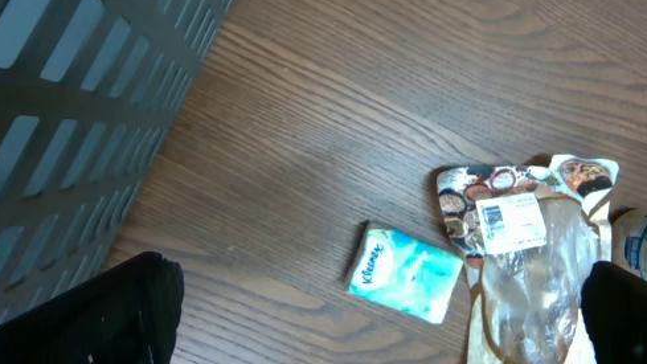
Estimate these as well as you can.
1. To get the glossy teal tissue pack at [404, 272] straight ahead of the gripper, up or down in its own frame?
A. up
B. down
B
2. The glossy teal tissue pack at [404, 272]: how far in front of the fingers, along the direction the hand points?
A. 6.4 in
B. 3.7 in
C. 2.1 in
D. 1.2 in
A
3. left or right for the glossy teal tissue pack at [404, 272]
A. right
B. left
A
